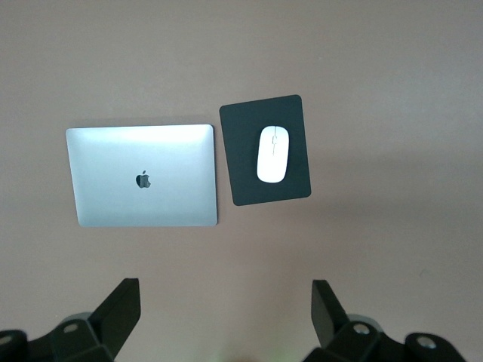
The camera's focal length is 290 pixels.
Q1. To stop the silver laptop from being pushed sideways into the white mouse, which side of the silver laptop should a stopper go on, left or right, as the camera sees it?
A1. Right.

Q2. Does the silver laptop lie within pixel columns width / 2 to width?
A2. No.

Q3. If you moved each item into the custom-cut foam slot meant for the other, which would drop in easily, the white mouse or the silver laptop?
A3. The white mouse.

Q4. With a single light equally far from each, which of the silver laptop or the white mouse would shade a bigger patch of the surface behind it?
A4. The silver laptop.

